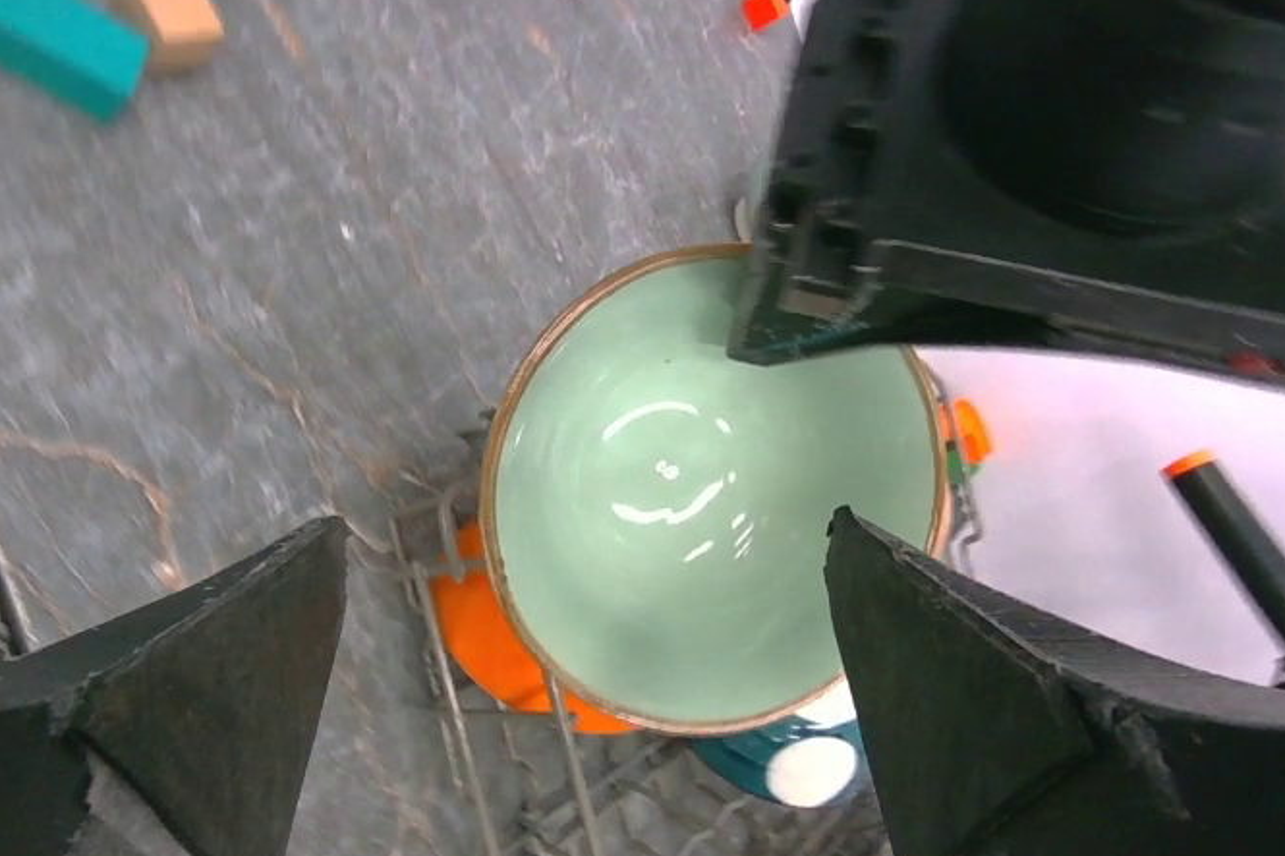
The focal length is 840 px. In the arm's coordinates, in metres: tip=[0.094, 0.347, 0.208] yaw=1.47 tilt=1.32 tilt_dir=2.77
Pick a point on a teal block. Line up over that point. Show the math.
Teal block: at (28, 22)
Spot straight below the gripper: (171, 615)
Gap right in the picture: about -0.081 m
Gap up in the picture: about 0.178 m
Picture right, in the arm's axes = (cos(yaw), sin(yaw)) = (cos(1.47), sin(1.47)) = (0.101, 0.995)
Picture up, in the arm's axes = (-sin(yaw), cos(yaw)) = (-0.995, 0.101)
Move = gap right * picture right + gap up * picture up = -0.081 * (0.101, 0.995) + 0.178 * (-0.995, 0.101) = (-0.185, -0.063) m
Goal = tip + move = (0.094, 0.347) + (-0.185, -0.063) = (-0.091, 0.284) m
Length of the move = sqrt((-0.185)^2 + (-0.063)^2) = 0.195 m
Lined up already (within 0.02 m)? 0.195 >= 0.02, so no
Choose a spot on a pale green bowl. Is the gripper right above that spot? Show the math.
Pale green bowl: at (675, 456)
Spot straight below the gripper: (171, 615)
Gap right in the picture: about 0.067 m
Gap up in the picture: about 0.036 m
Picture right, in the arm's axes = (cos(yaw), sin(yaw)) = (cos(1.47), sin(1.47)) = (0.101, 0.995)
Picture up, in the arm's axes = (-sin(yaw), cos(yaw)) = (-0.995, 0.101)
Move = gap right * picture right + gap up * picture up = 0.067 * (0.101, 0.995) + 0.036 * (-0.995, 0.101) = (-0.029, 0.070) m
Goal = tip + move = (0.094, 0.347) + (-0.029, 0.070) = (0.065, 0.417) m
Length of the move = sqrt((-0.029)^2 + 0.070^2) = 0.076 m
Lined up (within 0.02 m)? 0.076 >= 0.02, so no
